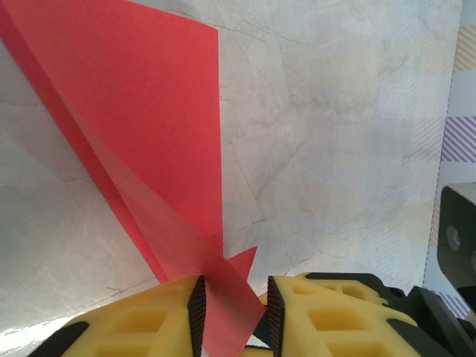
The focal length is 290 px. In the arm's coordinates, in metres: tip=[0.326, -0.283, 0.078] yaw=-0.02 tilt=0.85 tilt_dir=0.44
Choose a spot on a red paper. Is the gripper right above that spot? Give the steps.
Red paper: at (123, 72)
Going straight down, the gripper lands at: (206, 276)
Error right in the picture ≈ -0.008 m
Error up in the picture ≈ 0.075 m
Picture right, in the arm's axes = (cos(yaw), sin(yaw)) = (cos(-0.02), sin(-0.02)) = (1.000, -0.020)
Picture up, in the arm's axes = (-sin(yaw), cos(yaw)) = (0.020, 1.000)
Move = error right × picture right + error up × picture up = -0.008 × (1.000, -0.020) + 0.075 × (0.020, 1.000) = (-0.007, 0.075) m
Goal = tip + move = (0.326, -0.283) + (-0.007, 0.075) = (0.319, -0.208) m
Distance to move = √((-0.007)² + 0.075²) = 0.075 m
Lined up (within 0.02 m)? 0.075 ≥ 0.02, so no
